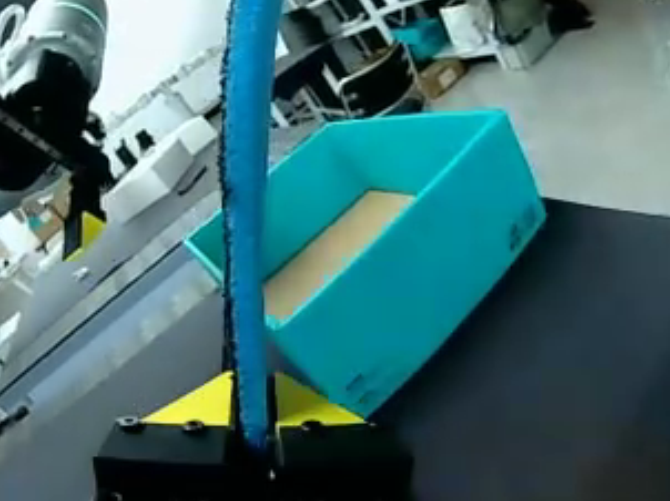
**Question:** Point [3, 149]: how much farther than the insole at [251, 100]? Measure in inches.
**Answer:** 9.1 in

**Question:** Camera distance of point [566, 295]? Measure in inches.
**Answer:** 15.3 in

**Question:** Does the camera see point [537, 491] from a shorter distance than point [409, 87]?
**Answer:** yep

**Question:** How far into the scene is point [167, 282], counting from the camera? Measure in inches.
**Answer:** 46.4 in

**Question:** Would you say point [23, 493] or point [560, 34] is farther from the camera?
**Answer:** point [560, 34]

